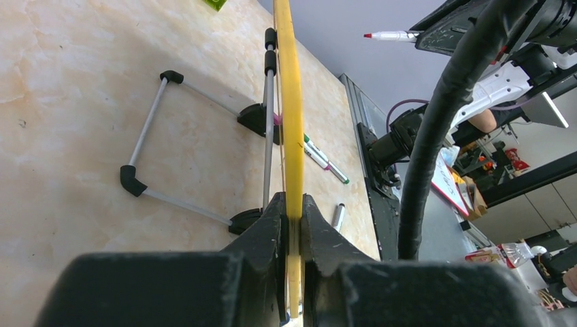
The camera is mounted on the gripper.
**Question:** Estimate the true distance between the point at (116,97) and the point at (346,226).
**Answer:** about 0.327 metres

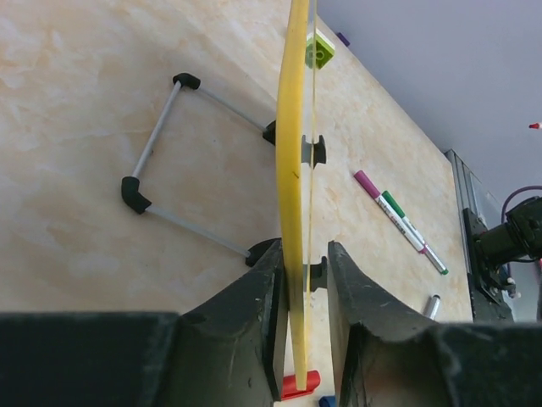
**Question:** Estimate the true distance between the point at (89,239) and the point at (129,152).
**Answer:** about 0.075 metres

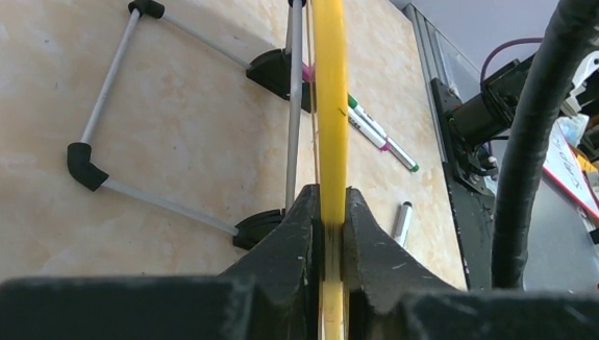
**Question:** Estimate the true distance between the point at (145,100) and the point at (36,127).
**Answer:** about 0.068 metres

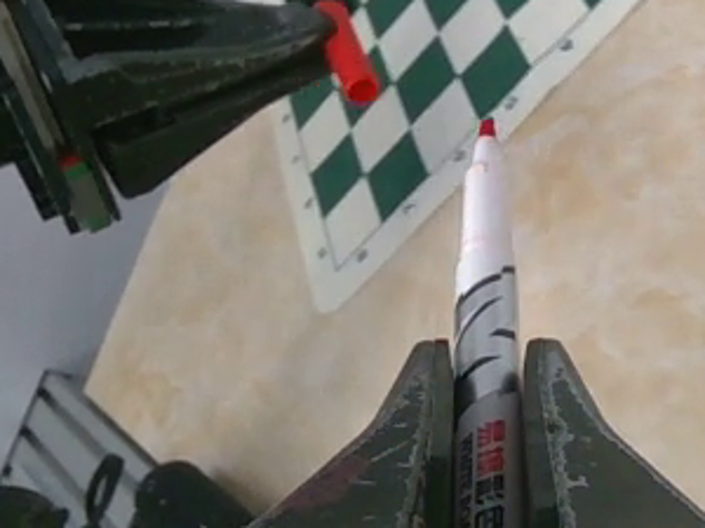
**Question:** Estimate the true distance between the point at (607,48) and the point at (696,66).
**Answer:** about 0.052 metres

